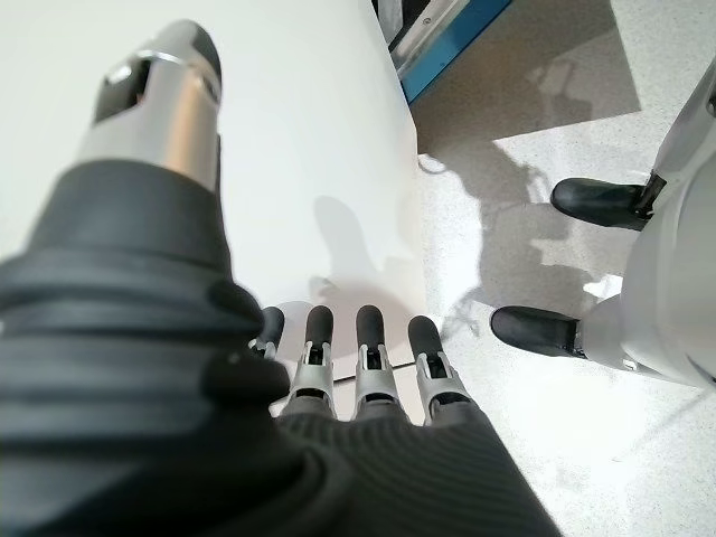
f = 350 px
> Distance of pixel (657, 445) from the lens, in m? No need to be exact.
0.52
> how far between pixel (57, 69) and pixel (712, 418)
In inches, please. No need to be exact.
31
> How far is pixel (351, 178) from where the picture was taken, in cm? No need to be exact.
30
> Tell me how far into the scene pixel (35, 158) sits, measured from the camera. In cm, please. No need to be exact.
9
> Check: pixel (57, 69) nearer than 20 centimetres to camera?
Yes
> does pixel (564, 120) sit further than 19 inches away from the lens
Yes
